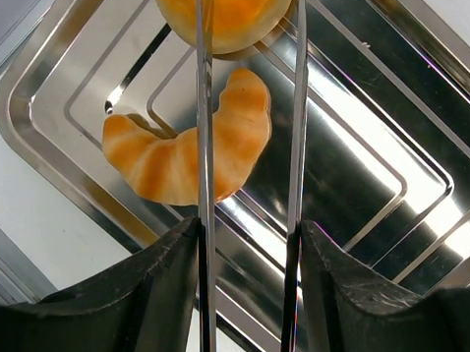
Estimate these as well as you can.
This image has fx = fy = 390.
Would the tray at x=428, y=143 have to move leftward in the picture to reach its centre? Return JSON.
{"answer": "yes"}

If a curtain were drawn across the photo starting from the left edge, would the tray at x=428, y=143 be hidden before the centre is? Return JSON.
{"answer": "no"}

